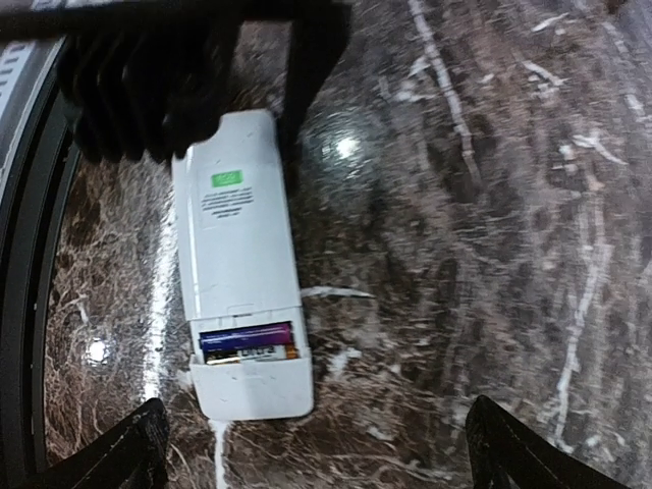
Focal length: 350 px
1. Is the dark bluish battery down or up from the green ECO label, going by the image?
Down
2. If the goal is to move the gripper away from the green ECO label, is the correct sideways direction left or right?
Right
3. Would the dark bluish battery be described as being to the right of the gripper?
No
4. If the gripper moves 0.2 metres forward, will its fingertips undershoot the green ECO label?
No
